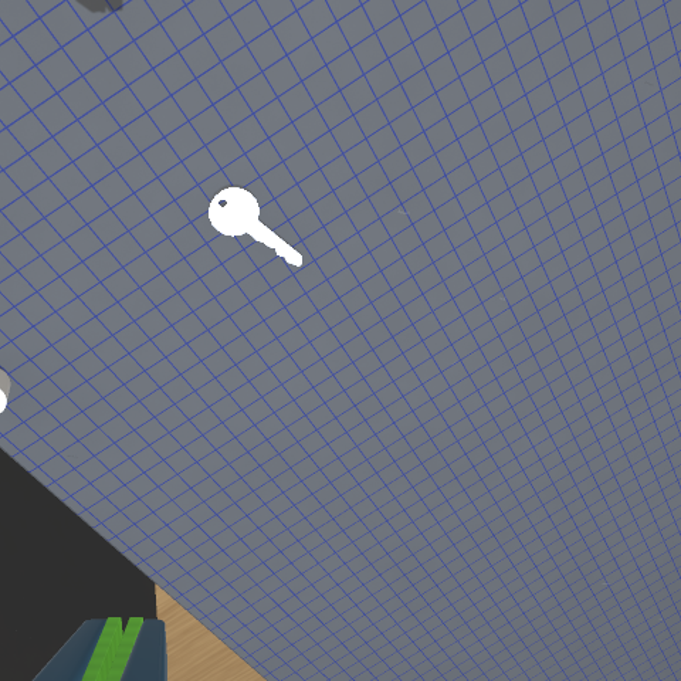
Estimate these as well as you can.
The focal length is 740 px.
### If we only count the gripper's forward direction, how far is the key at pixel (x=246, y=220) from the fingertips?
Roughly 11 inches ahead of the tips.

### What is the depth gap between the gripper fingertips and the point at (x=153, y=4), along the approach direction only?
About 10 inches, forward only.

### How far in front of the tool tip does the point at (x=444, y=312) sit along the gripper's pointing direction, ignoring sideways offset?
It's 13 inches.

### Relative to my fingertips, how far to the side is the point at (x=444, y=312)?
4 inches to the right or so.

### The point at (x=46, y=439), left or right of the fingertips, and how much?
My estimate is 5 inches to the left.

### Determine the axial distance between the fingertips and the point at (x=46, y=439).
Still 11 inches.

